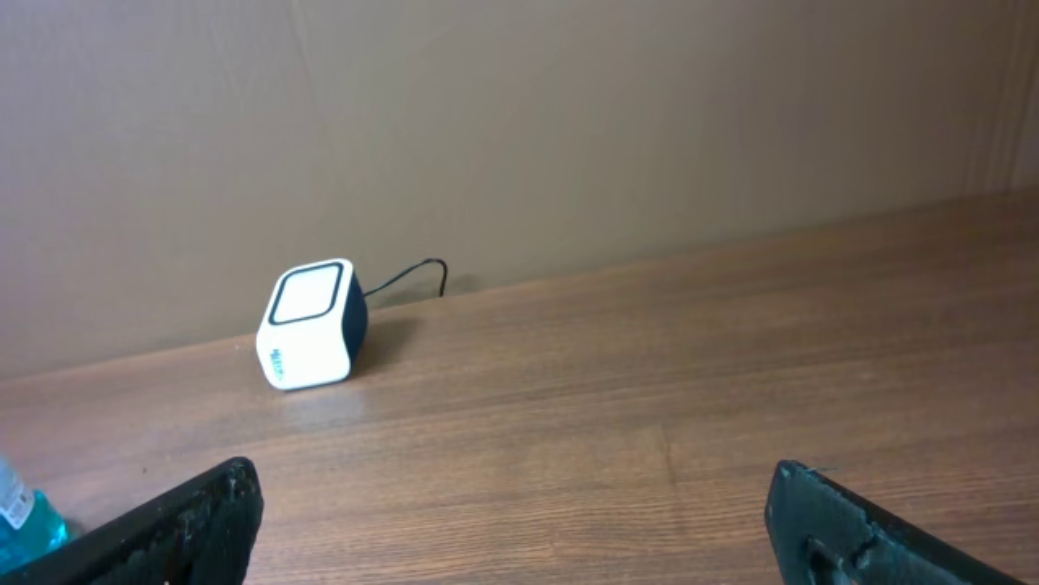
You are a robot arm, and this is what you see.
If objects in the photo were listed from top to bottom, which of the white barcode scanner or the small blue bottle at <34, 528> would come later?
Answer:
the small blue bottle
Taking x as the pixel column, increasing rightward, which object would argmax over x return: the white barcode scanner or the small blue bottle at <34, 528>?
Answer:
the white barcode scanner
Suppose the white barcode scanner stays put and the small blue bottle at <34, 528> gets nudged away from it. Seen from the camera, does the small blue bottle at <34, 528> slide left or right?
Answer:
left
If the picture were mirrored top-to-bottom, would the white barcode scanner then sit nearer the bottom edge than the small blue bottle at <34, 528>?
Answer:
yes
